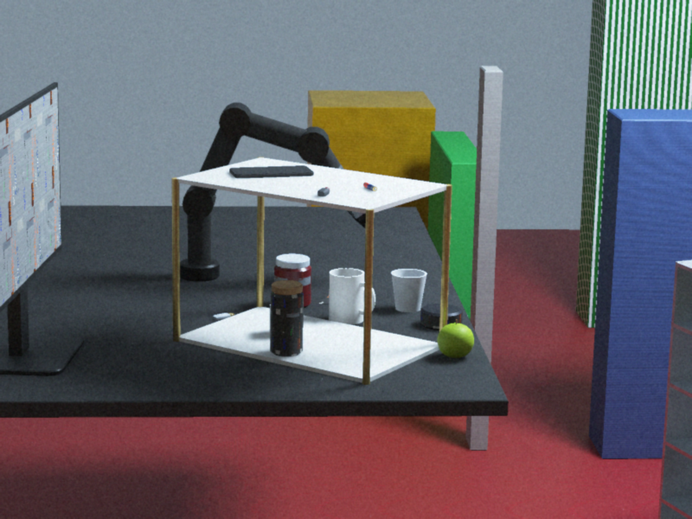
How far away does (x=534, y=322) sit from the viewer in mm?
6436

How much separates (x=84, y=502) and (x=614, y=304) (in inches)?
63.98

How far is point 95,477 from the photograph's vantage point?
4798mm

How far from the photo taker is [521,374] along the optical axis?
5796 millimetres

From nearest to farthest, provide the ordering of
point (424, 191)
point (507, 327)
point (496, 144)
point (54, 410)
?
point (54, 410) < point (424, 191) < point (496, 144) < point (507, 327)

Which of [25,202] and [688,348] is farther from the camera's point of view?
[688,348]

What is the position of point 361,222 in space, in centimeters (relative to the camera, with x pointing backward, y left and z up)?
(-367.6, -3.3, 8.1)

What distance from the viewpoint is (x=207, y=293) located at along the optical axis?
3.608 meters

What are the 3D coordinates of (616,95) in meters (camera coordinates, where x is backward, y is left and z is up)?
(-6.155, -0.993, 0.602)

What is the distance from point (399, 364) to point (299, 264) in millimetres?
445

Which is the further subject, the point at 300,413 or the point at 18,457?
the point at 18,457

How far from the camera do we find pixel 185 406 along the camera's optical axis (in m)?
2.921

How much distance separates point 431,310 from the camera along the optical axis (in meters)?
3.386

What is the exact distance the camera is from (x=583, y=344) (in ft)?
20.209

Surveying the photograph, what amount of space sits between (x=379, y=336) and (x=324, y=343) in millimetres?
122

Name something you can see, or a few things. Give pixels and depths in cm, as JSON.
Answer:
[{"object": "jar", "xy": [286, 318], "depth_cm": 312.7}, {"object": "phone", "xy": [271, 171], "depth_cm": 322.6}]

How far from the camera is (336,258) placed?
3933mm

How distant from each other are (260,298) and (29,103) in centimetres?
67.7
